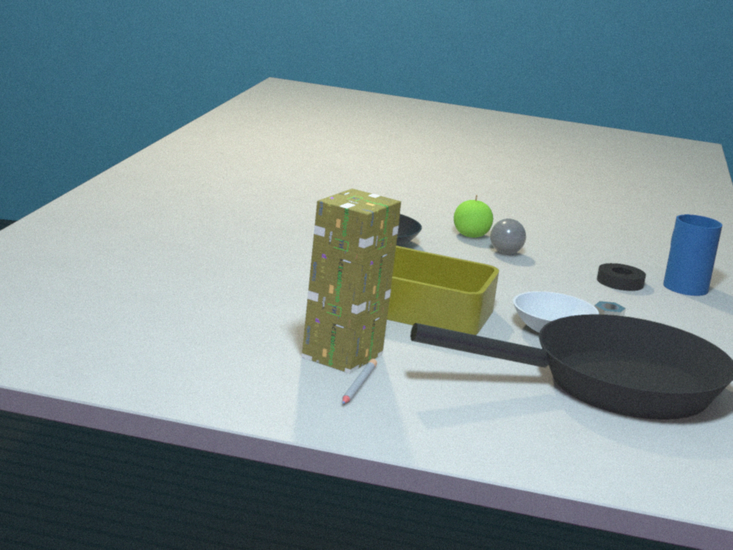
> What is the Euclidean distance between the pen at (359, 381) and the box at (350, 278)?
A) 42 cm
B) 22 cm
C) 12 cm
C)
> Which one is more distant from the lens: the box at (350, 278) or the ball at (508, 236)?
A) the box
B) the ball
B)
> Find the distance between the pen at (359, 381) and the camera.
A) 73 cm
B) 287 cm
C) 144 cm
C)
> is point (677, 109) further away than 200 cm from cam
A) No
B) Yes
B)
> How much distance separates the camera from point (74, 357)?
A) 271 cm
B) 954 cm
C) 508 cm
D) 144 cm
D)
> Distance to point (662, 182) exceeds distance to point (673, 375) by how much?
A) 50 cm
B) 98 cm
B)
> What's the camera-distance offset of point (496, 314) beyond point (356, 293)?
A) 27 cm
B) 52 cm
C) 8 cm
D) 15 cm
A)
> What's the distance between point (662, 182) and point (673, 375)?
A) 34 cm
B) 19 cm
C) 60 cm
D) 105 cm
D)
